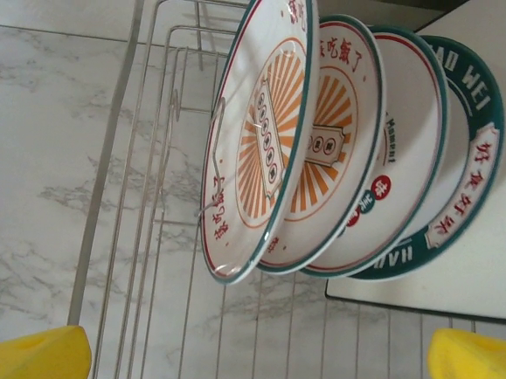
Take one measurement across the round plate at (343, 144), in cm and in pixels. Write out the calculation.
True size ≈ 14.0 cm
Edge pixels: (303, 266), (364, 25)
Apparent size = √((364 - 303)² + (266 - 25)²) = 249 px
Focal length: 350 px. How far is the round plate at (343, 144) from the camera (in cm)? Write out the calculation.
Depth = focal length × true size / apparent size = 350 × 14.0 / 249 = 19.7 cm
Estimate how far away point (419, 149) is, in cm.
19.8
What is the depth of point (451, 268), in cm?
22.0
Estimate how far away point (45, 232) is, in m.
0.313
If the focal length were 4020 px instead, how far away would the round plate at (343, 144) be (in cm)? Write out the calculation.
Depth = focal length × true size / apparent size = 4020 × 14.0 / 249 = 226.0 cm
